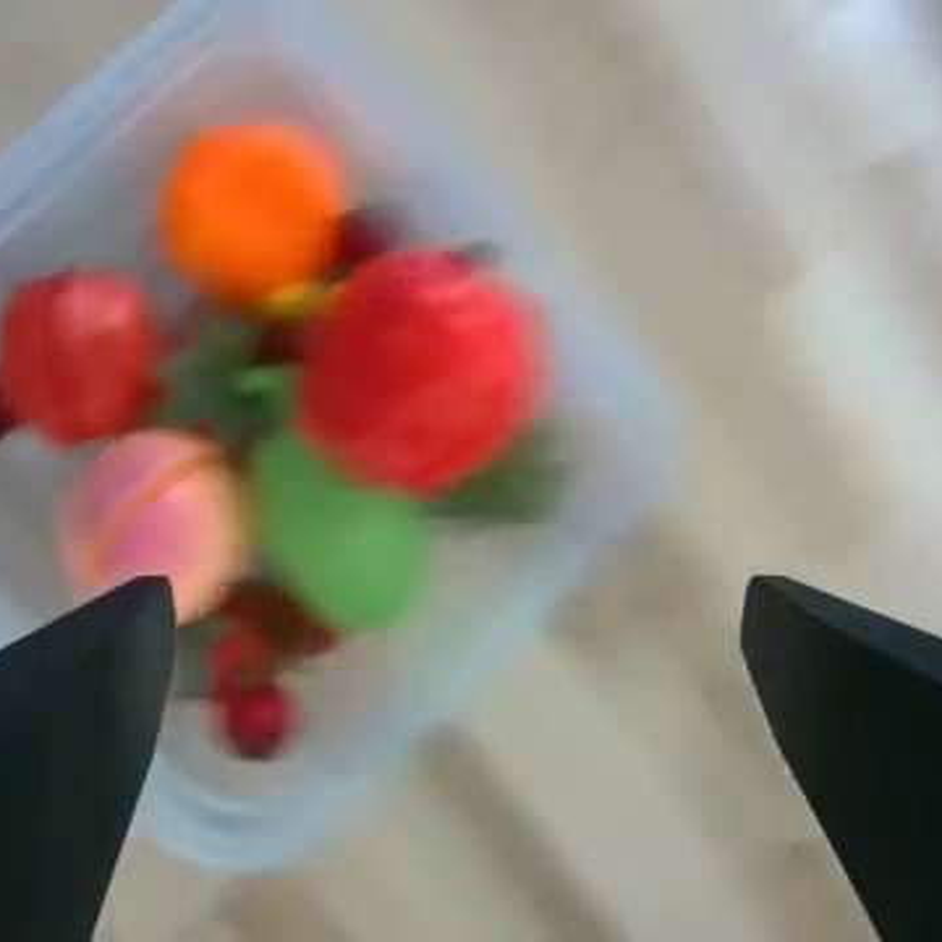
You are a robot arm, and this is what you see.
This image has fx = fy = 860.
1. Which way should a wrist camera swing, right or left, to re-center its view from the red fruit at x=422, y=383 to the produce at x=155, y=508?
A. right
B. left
B
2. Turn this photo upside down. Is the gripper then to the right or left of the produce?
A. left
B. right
A
